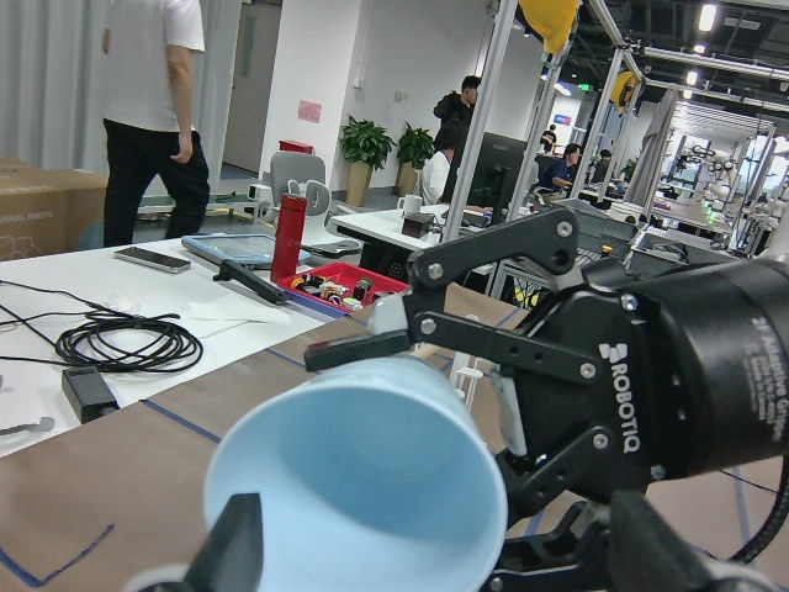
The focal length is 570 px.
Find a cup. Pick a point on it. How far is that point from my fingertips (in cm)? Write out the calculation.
Where the fingertips would meet: pixel (441, 503), depth: about 16.0 cm
Cup: pixel (367, 463), depth: about 21.0 cm
Forward = object depth - fingertip depth = 21.0 - 16.0 = 5.0 cm
Right of the fingertips: about -2.4 cm
Down from the fingertips: about 0.3 cm
Distance = sqrt(forward^2 + right^2 + down^2) = sqrt(5.0^2 + (-2.4)^2 + 0.3^2) = 5.6 cm
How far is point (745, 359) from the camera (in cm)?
18.7
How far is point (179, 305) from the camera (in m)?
1.063
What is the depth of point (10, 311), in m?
0.934
